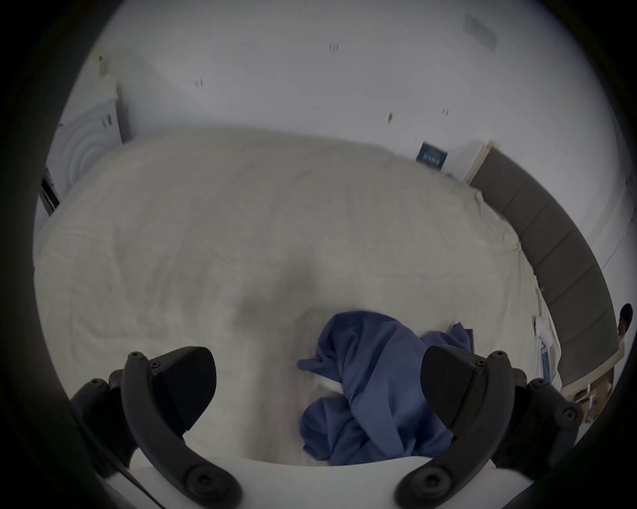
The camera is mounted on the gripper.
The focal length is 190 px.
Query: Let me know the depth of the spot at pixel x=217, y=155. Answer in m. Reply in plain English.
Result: In this image, the depth of the spot at pixel x=217, y=155 is roughly 0.457 metres.
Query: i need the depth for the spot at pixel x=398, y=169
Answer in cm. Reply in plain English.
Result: Relative to the camera, the spot at pixel x=398, y=169 sits at a depth of 63.4 centimetres.
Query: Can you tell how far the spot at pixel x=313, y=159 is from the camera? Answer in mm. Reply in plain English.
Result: The range from the camera to the spot at pixel x=313, y=159 is 529 millimetres.
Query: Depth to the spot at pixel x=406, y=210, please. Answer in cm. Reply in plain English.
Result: The depth of the spot at pixel x=406, y=210 is 43.9 centimetres.
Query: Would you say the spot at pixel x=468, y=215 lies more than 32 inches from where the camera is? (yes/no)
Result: No.
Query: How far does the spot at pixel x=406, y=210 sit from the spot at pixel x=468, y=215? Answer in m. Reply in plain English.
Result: In the real scene, the spot at pixel x=468, y=215 and the spot at pixel x=406, y=210 are separated by 0.318 metres, point to point.
